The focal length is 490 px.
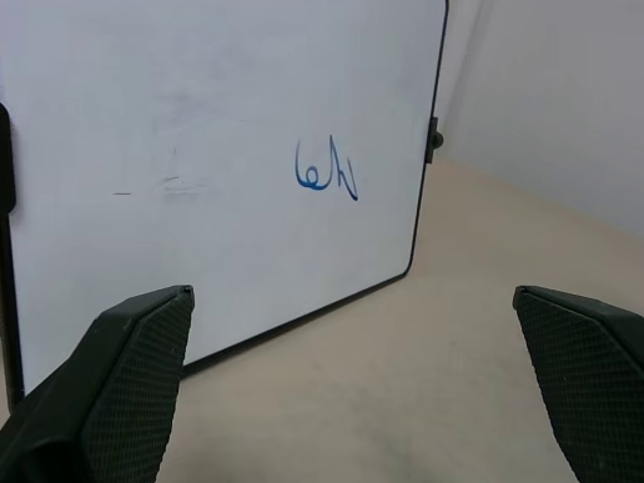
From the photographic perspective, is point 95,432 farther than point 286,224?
No

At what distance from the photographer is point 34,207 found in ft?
0.451

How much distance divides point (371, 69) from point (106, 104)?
14.5cm

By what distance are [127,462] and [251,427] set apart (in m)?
0.128

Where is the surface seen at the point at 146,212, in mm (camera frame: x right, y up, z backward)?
(-60, 10, -167)

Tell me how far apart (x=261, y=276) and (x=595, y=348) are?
0.531 feet

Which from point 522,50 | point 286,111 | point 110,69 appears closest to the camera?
point 110,69

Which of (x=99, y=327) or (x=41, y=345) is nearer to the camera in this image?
(x=99, y=327)

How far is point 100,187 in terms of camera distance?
0.151m

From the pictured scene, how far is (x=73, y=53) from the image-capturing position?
5.38 inches

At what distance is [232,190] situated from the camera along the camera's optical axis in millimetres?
197

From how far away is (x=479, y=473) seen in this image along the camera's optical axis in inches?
7.47

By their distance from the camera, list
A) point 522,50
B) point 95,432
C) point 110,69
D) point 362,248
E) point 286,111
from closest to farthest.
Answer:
point 95,432, point 110,69, point 286,111, point 362,248, point 522,50

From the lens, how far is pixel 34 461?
55mm

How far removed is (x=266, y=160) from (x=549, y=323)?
0.144m

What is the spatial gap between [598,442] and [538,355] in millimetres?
22

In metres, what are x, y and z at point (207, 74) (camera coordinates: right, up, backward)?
(-0.040, 0.059, -0.174)

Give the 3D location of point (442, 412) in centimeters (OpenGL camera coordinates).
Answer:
(5.4, -7.7, -22.1)

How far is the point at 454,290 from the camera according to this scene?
346mm

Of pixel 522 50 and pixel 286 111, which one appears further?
pixel 522 50

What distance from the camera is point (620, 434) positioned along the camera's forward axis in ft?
0.228

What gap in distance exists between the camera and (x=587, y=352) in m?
0.078

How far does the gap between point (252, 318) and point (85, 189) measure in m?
0.101
